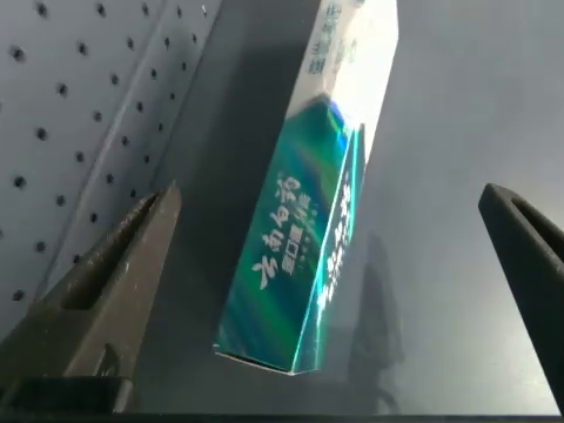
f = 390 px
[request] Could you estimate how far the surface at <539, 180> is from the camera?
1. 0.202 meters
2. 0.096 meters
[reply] 1
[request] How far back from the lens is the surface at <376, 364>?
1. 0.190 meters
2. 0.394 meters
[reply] 1
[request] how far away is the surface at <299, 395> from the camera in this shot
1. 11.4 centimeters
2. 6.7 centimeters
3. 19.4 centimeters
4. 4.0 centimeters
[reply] 3
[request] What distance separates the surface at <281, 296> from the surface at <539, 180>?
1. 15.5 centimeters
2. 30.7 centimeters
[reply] 1
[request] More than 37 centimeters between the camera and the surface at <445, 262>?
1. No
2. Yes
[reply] 1
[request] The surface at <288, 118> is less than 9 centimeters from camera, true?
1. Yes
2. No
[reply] 2
